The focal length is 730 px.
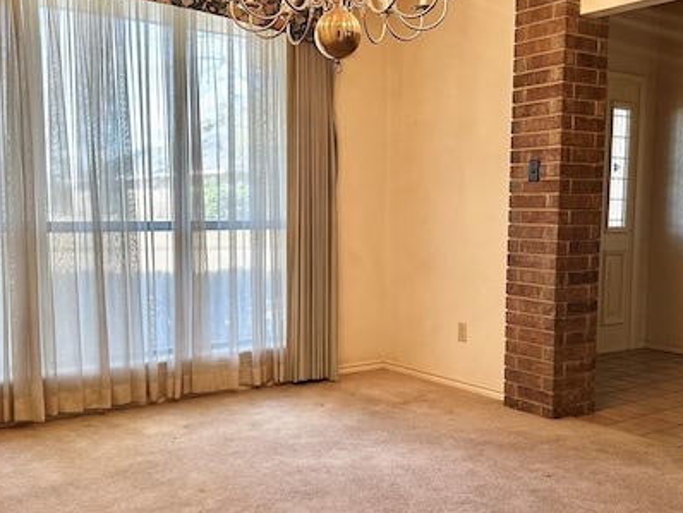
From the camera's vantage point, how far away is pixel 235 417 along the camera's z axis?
12.9 ft

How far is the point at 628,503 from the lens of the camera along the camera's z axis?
2778 mm

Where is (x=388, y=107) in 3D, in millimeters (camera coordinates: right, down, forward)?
(326, -1032, 5071)

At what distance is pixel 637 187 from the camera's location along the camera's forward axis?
5.99 metres

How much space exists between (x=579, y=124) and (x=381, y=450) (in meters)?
2.01

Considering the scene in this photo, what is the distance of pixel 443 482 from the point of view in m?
2.99

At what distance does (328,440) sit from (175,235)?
1.49m

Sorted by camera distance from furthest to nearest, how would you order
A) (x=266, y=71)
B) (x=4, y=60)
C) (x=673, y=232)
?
(x=673, y=232) > (x=266, y=71) > (x=4, y=60)

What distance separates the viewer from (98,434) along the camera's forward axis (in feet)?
11.8

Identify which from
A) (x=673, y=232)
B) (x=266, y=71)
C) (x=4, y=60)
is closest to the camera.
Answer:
(x=4, y=60)

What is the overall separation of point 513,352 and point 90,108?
2686mm

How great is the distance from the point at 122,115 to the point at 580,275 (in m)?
2.65

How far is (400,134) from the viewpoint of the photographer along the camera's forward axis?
5.01 m

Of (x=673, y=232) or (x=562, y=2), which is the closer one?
(x=562, y=2)

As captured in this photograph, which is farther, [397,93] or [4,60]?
[397,93]

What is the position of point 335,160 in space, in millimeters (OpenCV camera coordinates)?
(-40, -624, 4753)

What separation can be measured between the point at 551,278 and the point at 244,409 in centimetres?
185

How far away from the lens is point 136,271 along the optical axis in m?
4.04

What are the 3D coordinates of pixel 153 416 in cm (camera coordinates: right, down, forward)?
(-103, 87, 393)

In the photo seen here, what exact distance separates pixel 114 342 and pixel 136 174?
94cm

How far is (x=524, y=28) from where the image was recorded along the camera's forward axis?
159 inches

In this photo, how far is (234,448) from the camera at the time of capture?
341 cm
